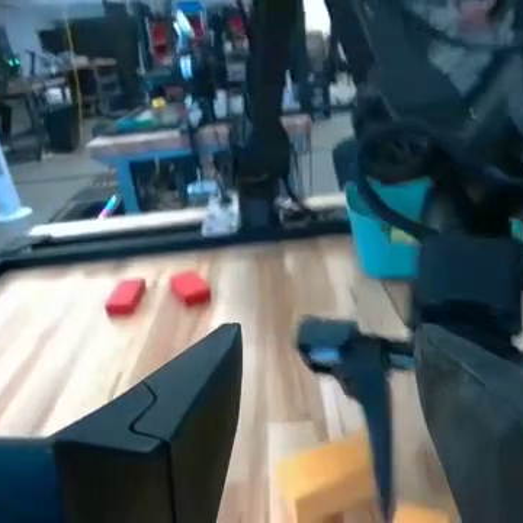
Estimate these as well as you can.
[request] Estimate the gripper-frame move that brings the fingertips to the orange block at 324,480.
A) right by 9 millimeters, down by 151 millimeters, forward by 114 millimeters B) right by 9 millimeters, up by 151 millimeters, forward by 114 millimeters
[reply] A)
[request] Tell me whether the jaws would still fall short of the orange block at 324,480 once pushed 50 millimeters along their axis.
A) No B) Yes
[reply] B)
